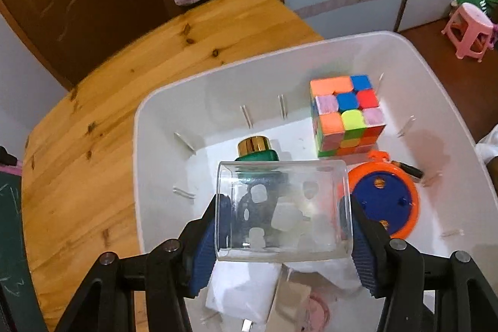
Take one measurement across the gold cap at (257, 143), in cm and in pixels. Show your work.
Physical span ~ 2.9 cm
Edges: (237, 149), (269, 140)
Span in the image = sqrt((269 - 237)**2 + (149 - 140)**2) = 33 px
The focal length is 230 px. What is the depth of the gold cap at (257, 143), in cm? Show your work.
Depth = focal length * physical span / span in the image = 230 * 2.9 / 33 = 20.2 cm
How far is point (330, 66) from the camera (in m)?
0.203
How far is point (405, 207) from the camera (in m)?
0.168
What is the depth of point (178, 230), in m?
0.173
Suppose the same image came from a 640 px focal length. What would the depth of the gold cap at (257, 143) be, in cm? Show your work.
Depth = focal length * physical span / span in the image = 640 * 2.9 / 33 = 56.2 cm
